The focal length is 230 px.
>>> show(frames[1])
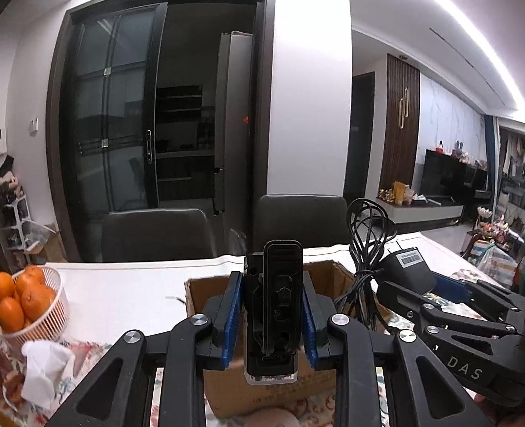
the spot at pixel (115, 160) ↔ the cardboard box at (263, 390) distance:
5.1 feet
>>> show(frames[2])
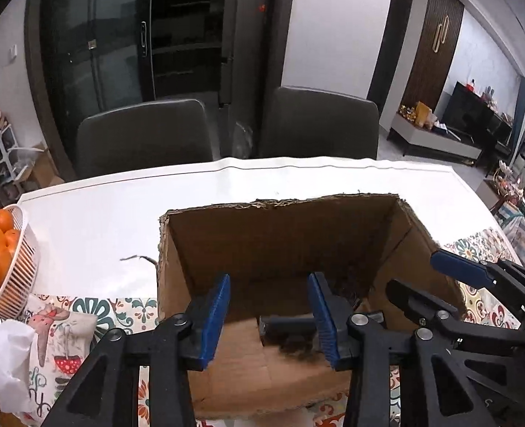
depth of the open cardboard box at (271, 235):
0.7 feet
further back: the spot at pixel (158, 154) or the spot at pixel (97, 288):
The spot at pixel (158, 154)
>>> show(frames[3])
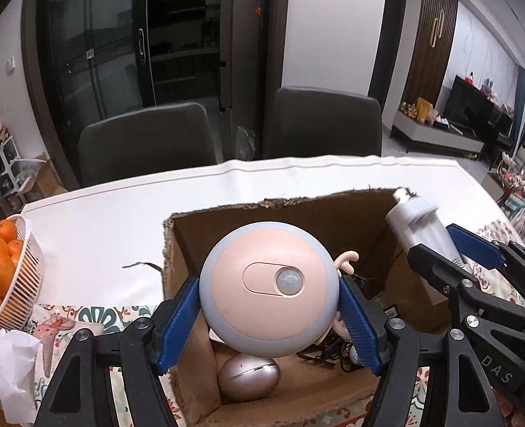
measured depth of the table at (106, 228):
1.1 feet
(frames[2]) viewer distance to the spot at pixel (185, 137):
1.6 feet
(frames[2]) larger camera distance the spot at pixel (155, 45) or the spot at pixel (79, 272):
The spot at pixel (155, 45)
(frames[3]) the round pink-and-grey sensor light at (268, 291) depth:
0.3 feet
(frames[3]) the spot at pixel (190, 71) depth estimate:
8.0 feet
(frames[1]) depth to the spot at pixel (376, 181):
8.7 feet
